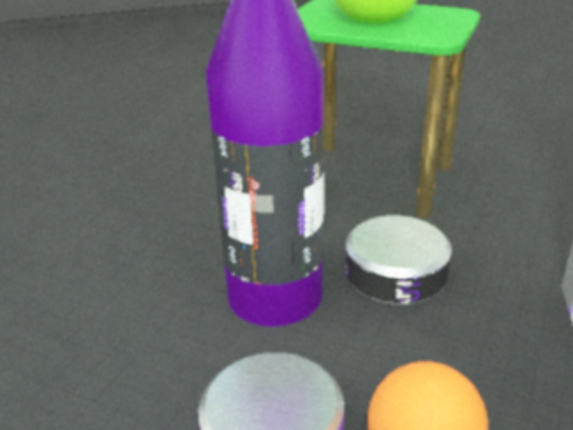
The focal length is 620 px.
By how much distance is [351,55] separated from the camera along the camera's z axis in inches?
40.45

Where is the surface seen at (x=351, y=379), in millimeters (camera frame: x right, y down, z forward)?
(45, 113, 423)

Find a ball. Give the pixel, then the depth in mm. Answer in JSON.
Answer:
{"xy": [427, 423], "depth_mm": 318}

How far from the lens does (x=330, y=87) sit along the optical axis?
26.96 inches

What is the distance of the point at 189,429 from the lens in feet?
1.292

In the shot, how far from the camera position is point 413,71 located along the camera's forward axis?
0.957 m

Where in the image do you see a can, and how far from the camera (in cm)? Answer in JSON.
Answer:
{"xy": [272, 423], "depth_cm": 35.1}

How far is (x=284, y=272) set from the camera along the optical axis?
446 mm

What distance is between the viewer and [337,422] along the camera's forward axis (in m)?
0.354

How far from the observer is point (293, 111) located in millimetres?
385

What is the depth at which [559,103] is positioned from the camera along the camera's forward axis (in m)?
0.838

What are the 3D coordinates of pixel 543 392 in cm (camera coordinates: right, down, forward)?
(17.2, 11.9, 40.7)
